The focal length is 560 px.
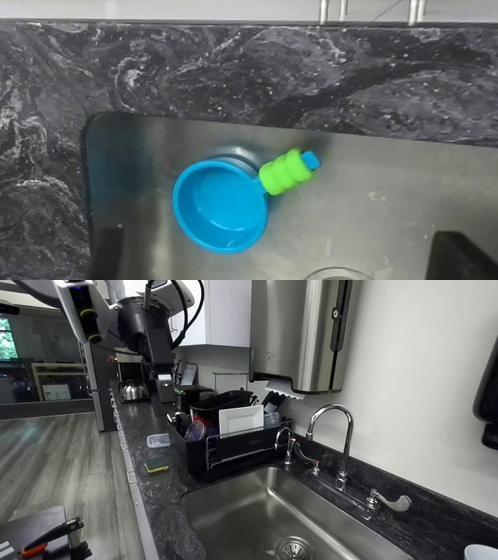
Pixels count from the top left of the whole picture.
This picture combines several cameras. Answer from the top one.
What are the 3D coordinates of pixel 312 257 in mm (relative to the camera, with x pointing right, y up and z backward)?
(76, -143, -684)

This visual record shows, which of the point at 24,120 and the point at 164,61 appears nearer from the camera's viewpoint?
the point at 164,61

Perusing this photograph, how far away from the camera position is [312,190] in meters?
0.659

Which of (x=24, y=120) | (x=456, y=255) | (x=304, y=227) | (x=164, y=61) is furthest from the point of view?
(x=304, y=227)

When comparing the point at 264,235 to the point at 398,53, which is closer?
the point at 398,53

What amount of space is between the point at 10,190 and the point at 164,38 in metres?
0.278

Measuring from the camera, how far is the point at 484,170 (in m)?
0.590

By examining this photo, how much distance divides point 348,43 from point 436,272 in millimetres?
312

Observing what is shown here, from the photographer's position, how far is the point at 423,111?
452 mm

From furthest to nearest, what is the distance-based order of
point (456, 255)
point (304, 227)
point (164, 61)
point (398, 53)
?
1. point (304, 227)
2. point (164, 61)
3. point (398, 53)
4. point (456, 255)

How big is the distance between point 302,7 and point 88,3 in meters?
0.247

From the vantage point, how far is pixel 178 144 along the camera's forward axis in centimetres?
68.5

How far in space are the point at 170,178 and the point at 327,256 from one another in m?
0.214

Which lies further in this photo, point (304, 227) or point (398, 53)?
point (304, 227)

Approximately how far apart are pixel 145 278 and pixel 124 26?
362 mm

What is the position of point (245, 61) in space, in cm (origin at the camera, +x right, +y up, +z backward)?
(-0.4, 6.6, -48.8)

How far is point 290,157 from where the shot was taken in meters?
0.608

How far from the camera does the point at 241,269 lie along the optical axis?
725 millimetres

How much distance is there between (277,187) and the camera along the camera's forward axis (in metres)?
0.625

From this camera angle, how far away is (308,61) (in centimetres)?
47.0

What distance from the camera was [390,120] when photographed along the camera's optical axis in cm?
46.2

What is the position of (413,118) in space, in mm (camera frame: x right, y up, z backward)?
(126, 16, -456)

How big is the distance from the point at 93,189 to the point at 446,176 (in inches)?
14.62
